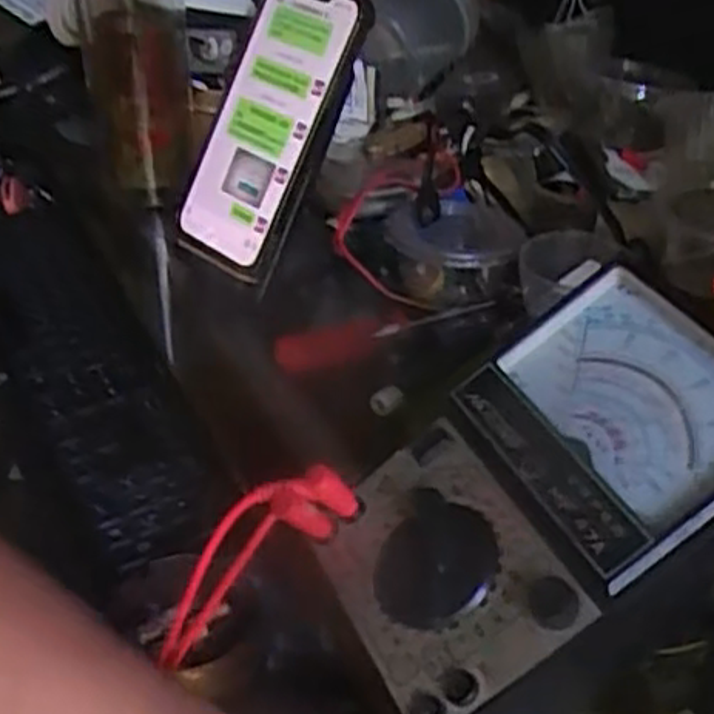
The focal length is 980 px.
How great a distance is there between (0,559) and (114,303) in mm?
368

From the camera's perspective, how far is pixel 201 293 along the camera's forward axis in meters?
0.589

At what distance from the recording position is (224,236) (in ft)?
1.878

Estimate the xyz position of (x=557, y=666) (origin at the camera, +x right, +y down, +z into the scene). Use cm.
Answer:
(6.2, 9.7, 29.9)

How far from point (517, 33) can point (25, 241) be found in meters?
0.429

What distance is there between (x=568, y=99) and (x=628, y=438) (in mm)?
371

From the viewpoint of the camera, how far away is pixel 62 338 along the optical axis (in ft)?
2.382

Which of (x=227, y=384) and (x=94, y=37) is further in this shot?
(x=94, y=37)

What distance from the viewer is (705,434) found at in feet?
1.012

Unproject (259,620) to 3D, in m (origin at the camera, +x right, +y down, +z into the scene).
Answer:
(-0.051, 0.138, 0.511)

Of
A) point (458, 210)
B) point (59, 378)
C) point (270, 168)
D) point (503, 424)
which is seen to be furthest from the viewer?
point (59, 378)

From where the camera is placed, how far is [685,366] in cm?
33.2

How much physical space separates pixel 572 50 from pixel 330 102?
0.629 ft

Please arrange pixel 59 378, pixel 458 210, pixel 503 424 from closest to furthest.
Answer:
1. pixel 503 424
2. pixel 458 210
3. pixel 59 378

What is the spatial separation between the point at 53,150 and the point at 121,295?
6.57 inches

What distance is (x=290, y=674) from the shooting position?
1.651 feet

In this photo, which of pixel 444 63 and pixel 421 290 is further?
pixel 444 63

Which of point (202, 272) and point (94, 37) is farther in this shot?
point (94, 37)

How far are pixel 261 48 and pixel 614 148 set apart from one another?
0.223m

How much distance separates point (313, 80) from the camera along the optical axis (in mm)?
536

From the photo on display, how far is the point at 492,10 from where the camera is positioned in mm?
710

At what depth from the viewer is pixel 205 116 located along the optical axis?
2.257 feet

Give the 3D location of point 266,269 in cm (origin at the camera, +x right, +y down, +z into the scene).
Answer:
(-5.0, -4.9, 55.2)
